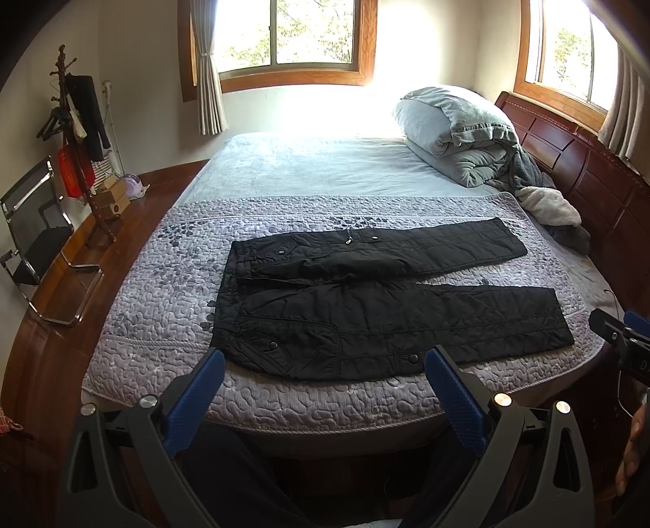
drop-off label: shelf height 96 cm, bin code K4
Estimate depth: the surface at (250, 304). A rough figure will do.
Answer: 504 millimetres
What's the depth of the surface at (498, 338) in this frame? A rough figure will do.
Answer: 473 millimetres
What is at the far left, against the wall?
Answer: It is a chair with a shiny metal frame and a black seat.
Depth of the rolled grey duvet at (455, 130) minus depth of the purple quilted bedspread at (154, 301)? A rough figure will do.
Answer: 404 millimetres
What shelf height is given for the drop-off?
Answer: The shelf height given is 96 cm.
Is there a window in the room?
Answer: Yes, there is.
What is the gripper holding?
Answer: The grippers in view aren't holding anything.
